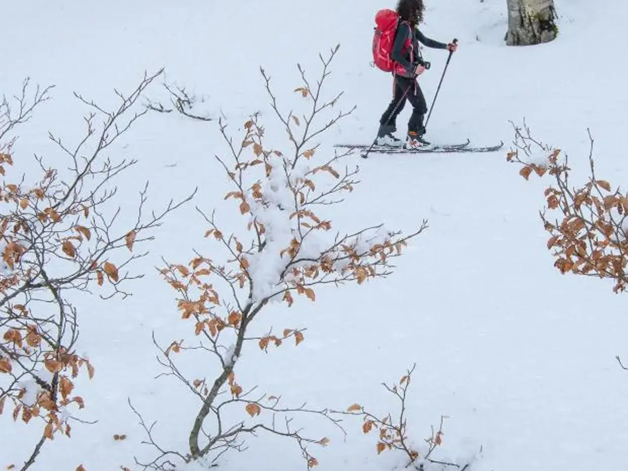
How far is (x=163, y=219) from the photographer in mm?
7889

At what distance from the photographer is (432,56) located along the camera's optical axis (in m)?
10.1

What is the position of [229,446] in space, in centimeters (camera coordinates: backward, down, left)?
(-445, 122, 47)

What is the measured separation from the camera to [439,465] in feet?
14.7

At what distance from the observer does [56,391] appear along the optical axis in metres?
3.80

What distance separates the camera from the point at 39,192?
4.03 metres

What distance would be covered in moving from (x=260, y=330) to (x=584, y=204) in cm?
339

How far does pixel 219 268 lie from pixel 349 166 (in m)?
4.71

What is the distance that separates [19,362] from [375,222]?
14.2 feet

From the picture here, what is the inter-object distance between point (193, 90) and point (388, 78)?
105 inches

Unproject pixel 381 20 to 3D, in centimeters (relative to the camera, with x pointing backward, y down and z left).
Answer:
(-800, -229, -74)

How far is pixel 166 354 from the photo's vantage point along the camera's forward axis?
509 cm

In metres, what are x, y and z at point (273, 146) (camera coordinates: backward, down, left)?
(-9.03, -1.05, 0.45)

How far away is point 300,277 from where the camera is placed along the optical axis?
3.85 metres

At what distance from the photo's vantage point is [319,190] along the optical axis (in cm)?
767

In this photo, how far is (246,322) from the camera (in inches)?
152
